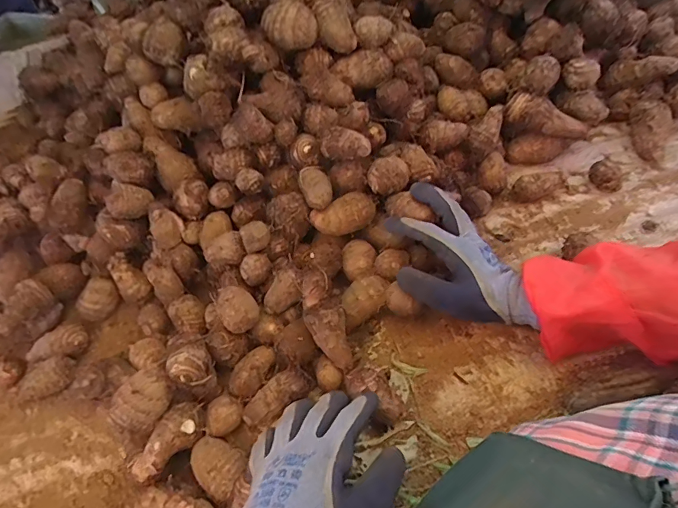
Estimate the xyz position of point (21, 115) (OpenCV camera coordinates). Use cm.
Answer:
(-52.2, -22.9, 72.0)

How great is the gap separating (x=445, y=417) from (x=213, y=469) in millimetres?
217

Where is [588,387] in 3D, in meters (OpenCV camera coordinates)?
(0.228, 0.122, 0.400)

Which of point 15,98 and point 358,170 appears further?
point 15,98

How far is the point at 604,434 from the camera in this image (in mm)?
231

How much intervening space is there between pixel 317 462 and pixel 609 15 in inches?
25.12

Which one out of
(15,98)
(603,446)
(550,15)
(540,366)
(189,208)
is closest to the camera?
(603,446)

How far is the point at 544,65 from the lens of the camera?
1.706 ft

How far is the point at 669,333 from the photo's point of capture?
35.9cm

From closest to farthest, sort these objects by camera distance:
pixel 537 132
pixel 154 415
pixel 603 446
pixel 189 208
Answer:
pixel 603 446 < pixel 154 415 < pixel 189 208 < pixel 537 132

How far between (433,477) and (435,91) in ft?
1.514

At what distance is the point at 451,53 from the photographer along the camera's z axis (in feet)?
1.930

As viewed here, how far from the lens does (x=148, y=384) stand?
15.36 inches

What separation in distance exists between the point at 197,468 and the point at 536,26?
0.661 metres

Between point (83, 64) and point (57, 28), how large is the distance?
179 mm

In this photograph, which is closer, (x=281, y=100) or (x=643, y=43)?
(x=281, y=100)

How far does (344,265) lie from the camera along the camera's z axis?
1.576 ft

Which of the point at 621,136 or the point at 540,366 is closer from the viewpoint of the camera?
the point at 540,366

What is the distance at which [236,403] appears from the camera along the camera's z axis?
422 millimetres

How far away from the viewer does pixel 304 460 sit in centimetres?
31.1

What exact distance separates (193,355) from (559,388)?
0.349m

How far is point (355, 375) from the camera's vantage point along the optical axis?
420 millimetres

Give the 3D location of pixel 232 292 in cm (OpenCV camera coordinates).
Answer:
(-10.6, 3.9, 43.6)
